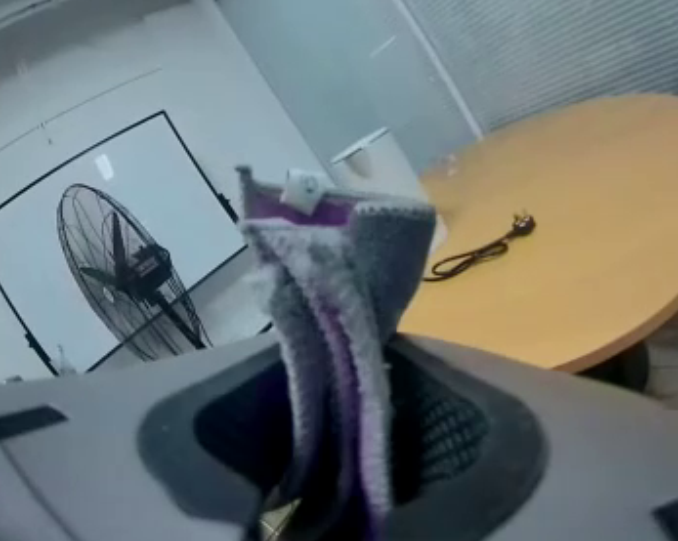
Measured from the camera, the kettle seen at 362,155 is 0.49 m away.
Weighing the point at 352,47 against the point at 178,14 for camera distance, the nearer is the point at 352,47.
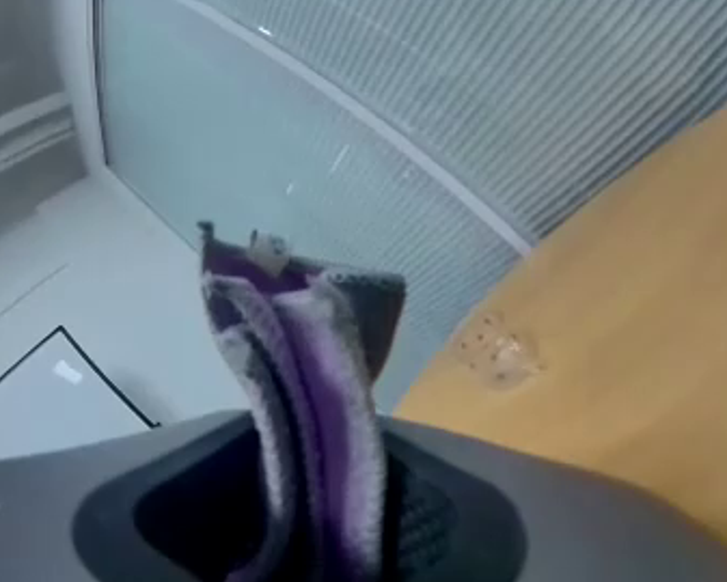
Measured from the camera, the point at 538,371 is 0.43 m away.
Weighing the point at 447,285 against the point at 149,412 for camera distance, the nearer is the point at 447,285.
